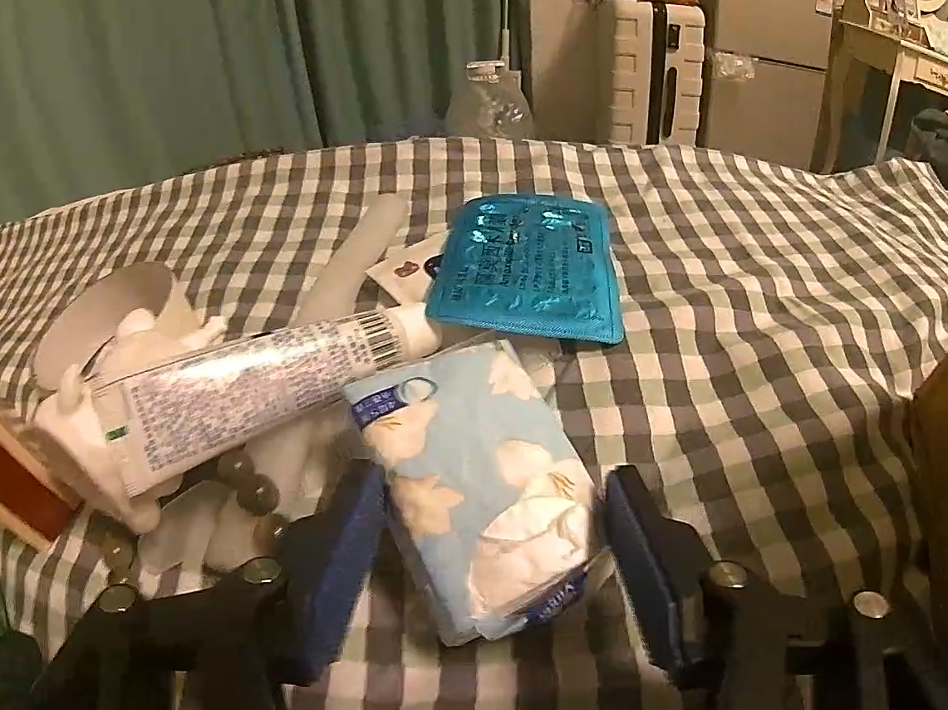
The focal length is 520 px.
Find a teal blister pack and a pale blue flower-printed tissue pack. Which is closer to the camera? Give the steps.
Teal blister pack: at (525, 265), depth ~ 19.5 cm
Pale blue flower-printed tissue pack: at (493, 493), depth ~ 11.5 cm
Comparison: 11.5 < 19.5
Closer to the camera: pale blue flower-printed tissue pack
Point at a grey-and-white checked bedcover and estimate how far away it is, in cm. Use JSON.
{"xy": [788, 306], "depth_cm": 18.2}
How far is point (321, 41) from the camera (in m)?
1.545
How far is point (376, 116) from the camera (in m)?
1.770
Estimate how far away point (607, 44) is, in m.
1.251
